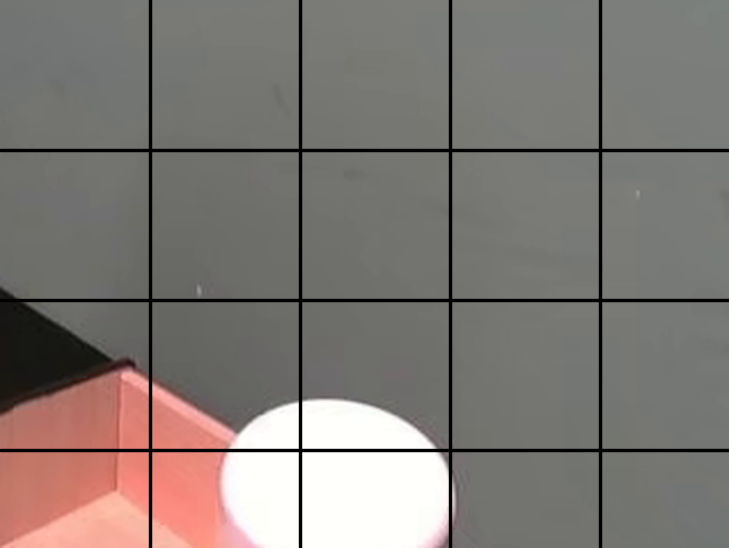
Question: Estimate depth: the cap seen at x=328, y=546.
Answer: 116 millimetres

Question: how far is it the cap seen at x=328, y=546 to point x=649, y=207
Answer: 282 millimetres

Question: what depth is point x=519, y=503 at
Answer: 435 millimetres

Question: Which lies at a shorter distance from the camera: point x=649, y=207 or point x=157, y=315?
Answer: Point x=649, y=207

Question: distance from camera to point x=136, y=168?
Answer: 554 millimetres

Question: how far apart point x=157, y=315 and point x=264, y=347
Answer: 96 millimetres

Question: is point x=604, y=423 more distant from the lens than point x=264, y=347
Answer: No

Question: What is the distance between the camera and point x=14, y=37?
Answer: 601 millimetres

